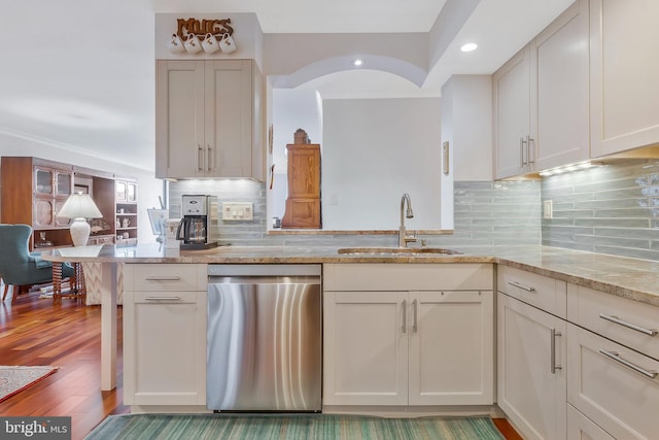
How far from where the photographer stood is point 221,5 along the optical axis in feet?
7.23

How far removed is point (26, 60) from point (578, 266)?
411cm

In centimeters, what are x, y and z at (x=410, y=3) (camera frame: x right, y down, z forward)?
(48, -128, 214)

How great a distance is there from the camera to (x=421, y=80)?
8.71 ft

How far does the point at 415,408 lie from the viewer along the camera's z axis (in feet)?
6.36

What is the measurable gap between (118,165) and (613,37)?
9.24 meters

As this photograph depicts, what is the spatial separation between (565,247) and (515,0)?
1.43m

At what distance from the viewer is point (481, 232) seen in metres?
2.52

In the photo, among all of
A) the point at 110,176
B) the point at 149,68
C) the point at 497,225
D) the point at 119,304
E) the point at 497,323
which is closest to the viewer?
the point at 497,323

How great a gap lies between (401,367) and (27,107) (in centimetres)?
510

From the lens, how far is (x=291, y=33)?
2.47m

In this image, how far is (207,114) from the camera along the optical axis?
223cm

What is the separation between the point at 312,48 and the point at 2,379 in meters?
3.02

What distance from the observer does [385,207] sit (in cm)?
364

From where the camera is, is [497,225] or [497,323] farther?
[497,225]

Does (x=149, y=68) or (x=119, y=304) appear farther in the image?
(x=119, y=304)

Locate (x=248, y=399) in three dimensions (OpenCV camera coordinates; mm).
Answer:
(-424, 940, 1899)

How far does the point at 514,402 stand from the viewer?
5.69 feet

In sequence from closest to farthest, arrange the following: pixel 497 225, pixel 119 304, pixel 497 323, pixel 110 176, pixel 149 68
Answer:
pixel 497 323
pixel 497 225
pixel 149 68
pixel 119 304
pixel 110 176

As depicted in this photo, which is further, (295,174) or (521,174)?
(295,174)

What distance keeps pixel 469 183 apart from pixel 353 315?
1.29 metres

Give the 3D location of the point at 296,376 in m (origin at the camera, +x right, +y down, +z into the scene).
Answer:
(-0.17, 0.82, 1.89)

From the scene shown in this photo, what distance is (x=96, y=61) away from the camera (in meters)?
3.00
